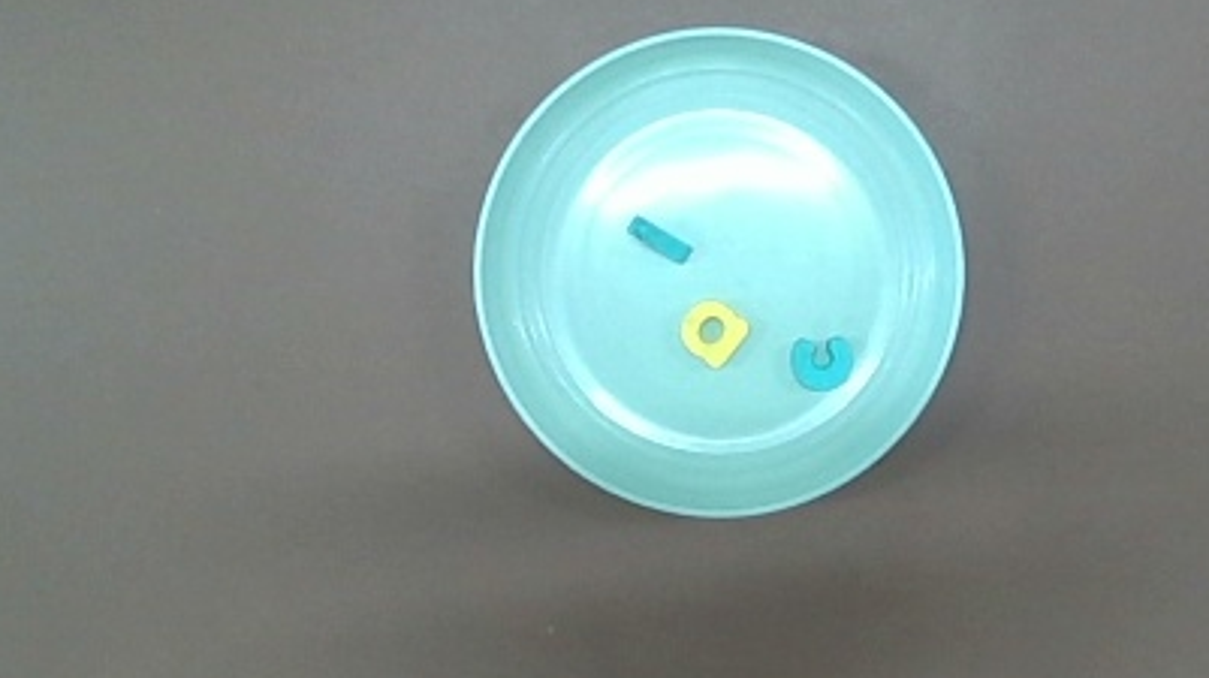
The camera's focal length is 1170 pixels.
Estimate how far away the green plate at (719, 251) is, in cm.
47.4
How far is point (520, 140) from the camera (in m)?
0.467
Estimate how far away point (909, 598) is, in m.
0.510
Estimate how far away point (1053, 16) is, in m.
0.485
